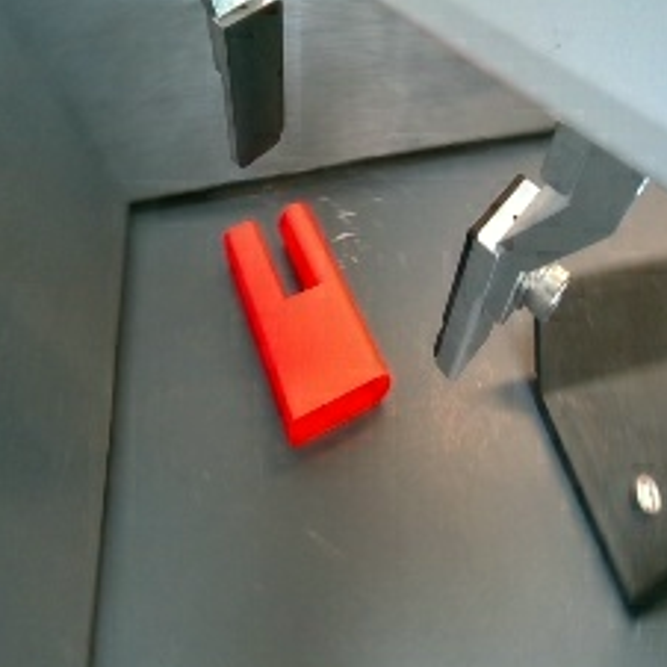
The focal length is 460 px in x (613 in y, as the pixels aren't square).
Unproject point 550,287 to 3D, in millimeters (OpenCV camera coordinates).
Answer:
(50, -8, 109)

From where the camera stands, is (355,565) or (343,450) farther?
(343,450)

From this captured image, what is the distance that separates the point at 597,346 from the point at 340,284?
0.127 m

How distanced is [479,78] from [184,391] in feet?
0.798

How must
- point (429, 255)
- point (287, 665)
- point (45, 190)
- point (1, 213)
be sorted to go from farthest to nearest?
1. point (429, 255)
2. point (45, 190)
3. point (1, 213)
4. point (287, 665)

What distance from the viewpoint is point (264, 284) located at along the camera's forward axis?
0.238 metres

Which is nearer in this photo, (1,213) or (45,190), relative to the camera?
(1,213)

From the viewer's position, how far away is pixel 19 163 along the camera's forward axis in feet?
0.740

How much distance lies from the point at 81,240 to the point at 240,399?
0.108 metres

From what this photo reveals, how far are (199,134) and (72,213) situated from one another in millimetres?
84

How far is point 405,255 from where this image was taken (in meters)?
0.277

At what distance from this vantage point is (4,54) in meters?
0.245

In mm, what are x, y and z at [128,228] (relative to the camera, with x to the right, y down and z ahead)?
(-128, -49, 283)

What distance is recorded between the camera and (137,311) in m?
0.254

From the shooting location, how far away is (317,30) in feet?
0.954

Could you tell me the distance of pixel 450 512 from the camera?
8.06 inches

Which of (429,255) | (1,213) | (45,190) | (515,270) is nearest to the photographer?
(515,270)

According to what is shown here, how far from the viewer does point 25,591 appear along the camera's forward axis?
6.26 inches

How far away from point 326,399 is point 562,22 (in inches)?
6.23

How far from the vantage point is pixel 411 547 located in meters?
0.197

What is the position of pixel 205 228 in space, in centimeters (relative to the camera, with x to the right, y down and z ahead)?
(-8.0, -4.9, 28.5)

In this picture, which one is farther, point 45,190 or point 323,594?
point 45,190

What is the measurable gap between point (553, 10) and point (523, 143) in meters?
0.297
